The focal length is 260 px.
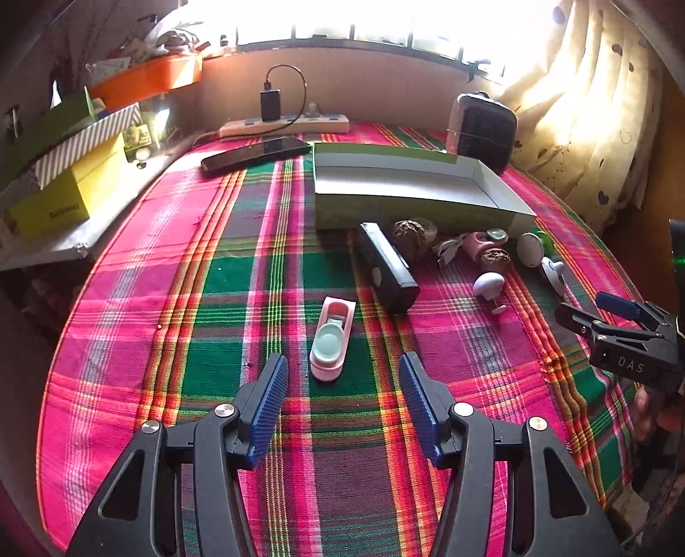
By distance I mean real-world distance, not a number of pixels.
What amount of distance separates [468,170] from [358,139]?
0.21 m

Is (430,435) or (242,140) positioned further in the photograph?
(242,140)

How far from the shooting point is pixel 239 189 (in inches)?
10.81

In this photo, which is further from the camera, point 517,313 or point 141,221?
point 141,221

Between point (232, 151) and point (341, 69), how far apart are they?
36.4cm

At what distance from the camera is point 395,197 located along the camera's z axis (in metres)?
0.20

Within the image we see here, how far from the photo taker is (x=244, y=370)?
13.9cm

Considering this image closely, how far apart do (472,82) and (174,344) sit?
2.567 feet

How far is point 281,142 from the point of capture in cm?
36.5

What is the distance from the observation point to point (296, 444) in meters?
0.11

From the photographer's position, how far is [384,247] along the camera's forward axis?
0.17 metres

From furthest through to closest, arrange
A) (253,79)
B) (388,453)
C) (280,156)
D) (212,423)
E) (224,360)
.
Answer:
(253,79)
(280,156)
(224,360)
(388,453)
(212,423)

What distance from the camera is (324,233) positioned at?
0.22 m

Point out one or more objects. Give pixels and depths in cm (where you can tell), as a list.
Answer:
- black case (388,268): 16.1 cm
- small white mushroom toy (490,287): 17.0 cm
- orange tray (146,77)
- phone (257,154): 32.1 cm
- charger (270,104): 40.2 cm
- empty green-sided cardboard box (411,180): 30.7 cm

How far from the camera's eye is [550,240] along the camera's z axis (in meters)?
0.20

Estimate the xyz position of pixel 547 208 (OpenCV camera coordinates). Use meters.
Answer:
(0.352, -0.142, 0.336)

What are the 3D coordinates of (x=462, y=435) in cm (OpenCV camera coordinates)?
(3.6, 4.4, 6.6)

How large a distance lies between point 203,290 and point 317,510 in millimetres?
160
